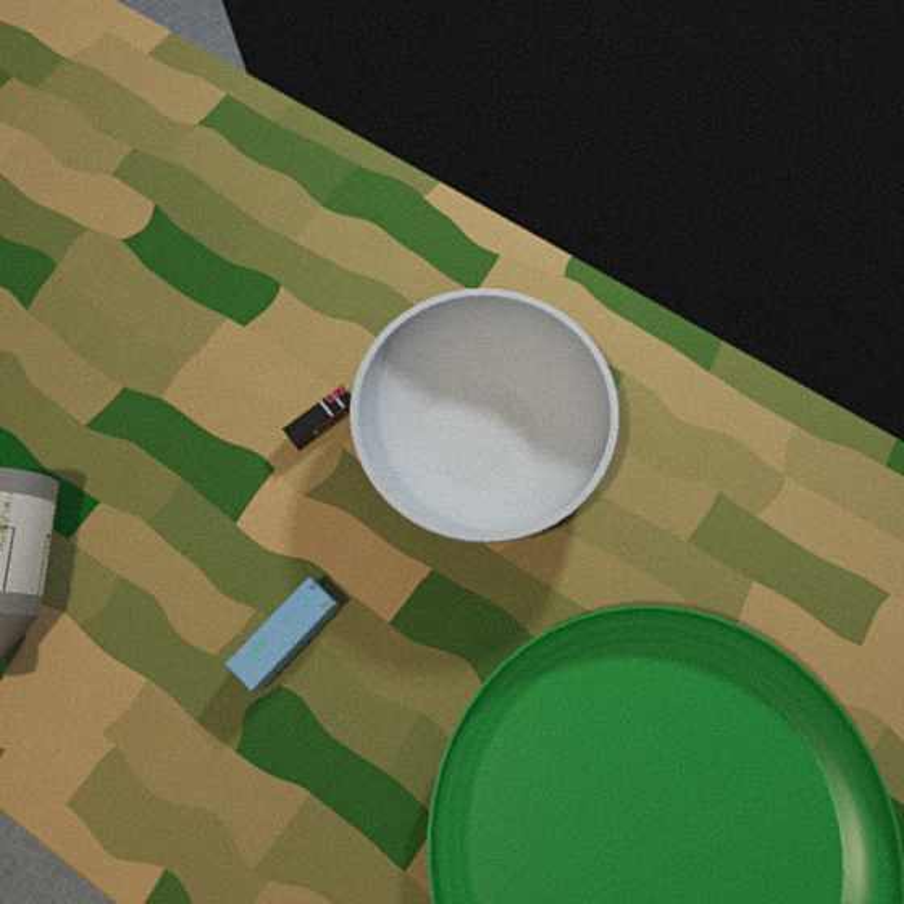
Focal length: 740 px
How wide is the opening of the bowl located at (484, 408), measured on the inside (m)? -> 0.158m
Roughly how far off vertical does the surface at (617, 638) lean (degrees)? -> 67°
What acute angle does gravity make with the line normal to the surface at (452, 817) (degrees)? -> 28°
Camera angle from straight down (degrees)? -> 17°
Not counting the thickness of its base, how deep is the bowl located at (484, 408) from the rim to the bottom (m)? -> 0.053m
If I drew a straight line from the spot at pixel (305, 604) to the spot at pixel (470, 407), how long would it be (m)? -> 0.173m
